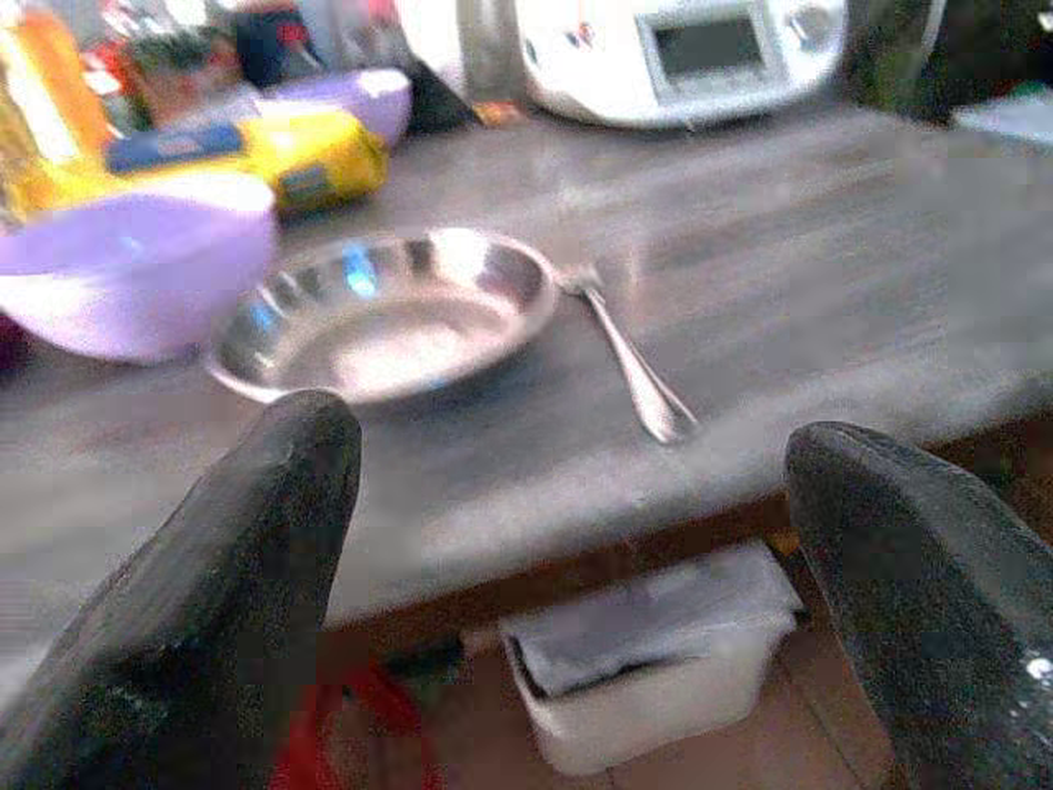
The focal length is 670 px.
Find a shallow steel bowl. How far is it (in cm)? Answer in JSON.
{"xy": [385, 313], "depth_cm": 33.5}
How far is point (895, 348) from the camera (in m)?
0.278
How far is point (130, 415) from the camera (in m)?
0.313
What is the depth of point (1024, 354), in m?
0.263
